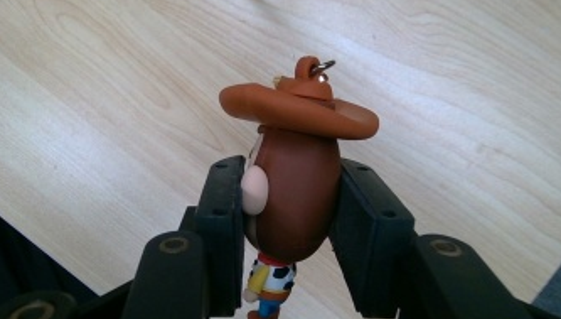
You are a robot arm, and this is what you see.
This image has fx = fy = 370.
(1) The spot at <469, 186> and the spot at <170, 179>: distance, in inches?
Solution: 8.0 in.
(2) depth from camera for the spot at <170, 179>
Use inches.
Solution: 9.8 in.
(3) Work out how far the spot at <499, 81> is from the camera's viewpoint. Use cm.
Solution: 25.8 cm.
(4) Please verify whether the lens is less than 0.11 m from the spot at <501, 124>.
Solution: No.
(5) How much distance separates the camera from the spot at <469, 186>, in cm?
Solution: 25.5 cm.
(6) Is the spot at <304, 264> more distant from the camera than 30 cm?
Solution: No.
